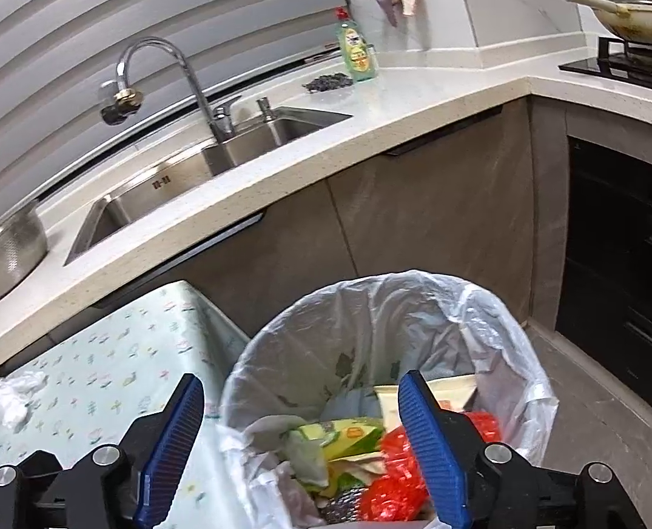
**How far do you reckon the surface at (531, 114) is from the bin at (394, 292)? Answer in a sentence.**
A straight line from the surface at (531, 114) to the bin at (394, 292) would be 63.1 cm long.

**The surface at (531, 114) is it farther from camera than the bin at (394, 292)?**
yes

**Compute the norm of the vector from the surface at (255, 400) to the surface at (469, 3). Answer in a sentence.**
A string stretched from the surface at (255, 400) to the surface at (469, 3) would measure 88.7 cm.

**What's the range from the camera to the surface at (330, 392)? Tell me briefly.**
The surface at (330, 392) is at a depth of 43.2 cm.

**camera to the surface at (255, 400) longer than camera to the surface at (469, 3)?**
no

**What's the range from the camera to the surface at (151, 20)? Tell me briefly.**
The scene depth at the surface at (151, 20) is 79.8 cm.

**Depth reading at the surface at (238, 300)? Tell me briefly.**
The scene depth at the surface at (238, 300) is 58.4 cm.

